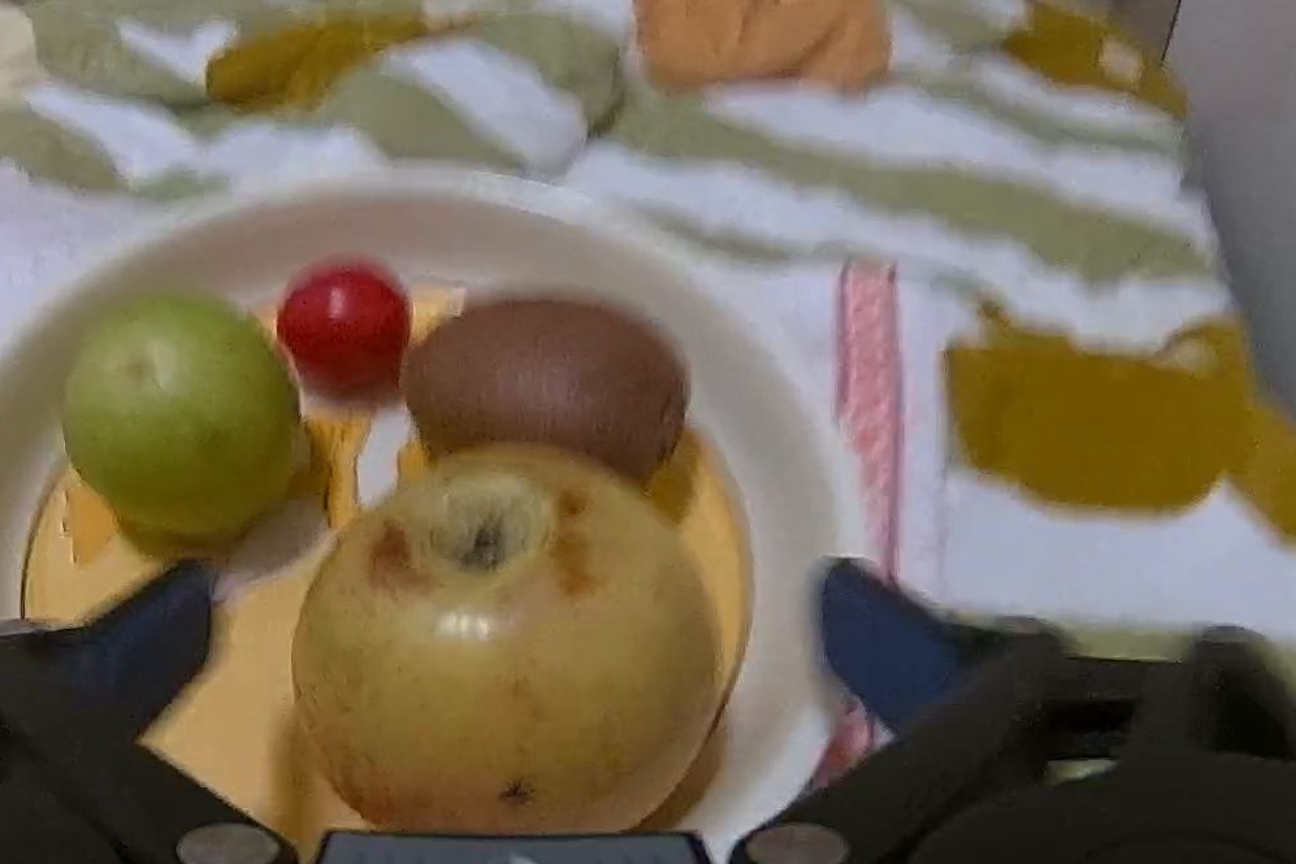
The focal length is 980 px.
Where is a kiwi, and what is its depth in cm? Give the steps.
Position in the image: (547, 385)
Opposite edges: (406, 361), (688, 401)
Span in pixels = √((688 − 406)² + (401 − 361)²) = 285 px
Real span ≈ 6.2 cm
Distance from the camera = focal length × real span / span in pixels = 980 × 6.2 / 285 = 21.3 cm
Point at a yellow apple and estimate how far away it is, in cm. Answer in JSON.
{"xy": [506, 646], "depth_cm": 13.0}
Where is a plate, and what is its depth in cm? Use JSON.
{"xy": [779, 385], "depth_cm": 21.1}
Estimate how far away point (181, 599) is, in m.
0.116
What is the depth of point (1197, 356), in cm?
41.0
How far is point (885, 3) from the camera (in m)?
0.759
